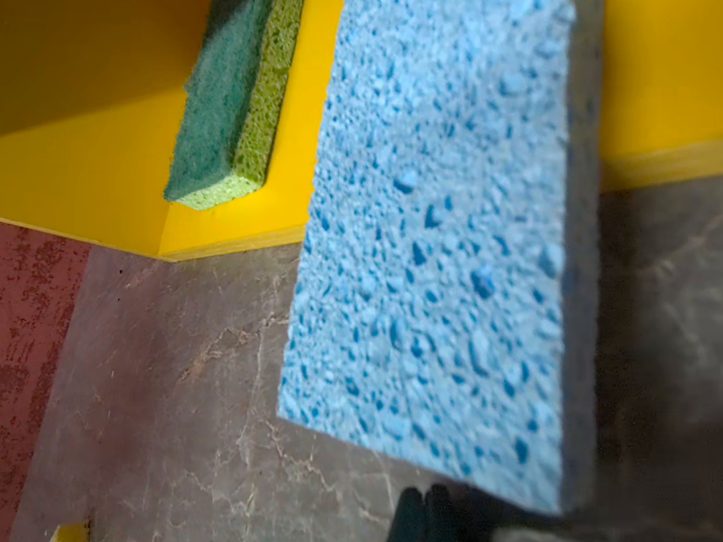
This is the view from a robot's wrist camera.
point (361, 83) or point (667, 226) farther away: point (361, 83)
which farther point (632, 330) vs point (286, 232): point (286, 232)
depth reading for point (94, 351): 40.6 cm
